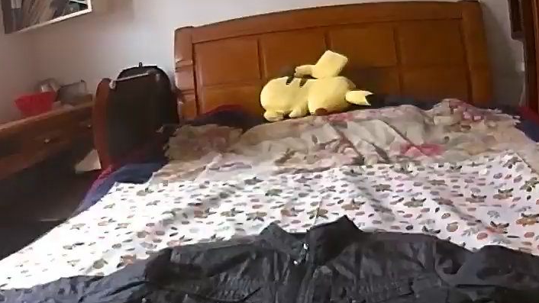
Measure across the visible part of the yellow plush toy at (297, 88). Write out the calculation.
True size ≈ 37.8 cm
Opposite edges: (260, 97), (345, 78)
Apparent size = √((345 - 260)² + (97 - 78)²) = 87 px
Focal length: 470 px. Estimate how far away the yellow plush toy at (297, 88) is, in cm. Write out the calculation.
Distance = focal length · true size / apparent size = 470 · 37.8 / 87 = 204.2 cm
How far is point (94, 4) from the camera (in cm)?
211.4
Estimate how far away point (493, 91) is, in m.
1.993
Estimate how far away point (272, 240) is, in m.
0.856
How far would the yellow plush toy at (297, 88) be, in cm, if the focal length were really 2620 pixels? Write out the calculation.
Distance = focal length · true size / apparent size = 2620 · 37.8 / 87 = 1138.3 cm
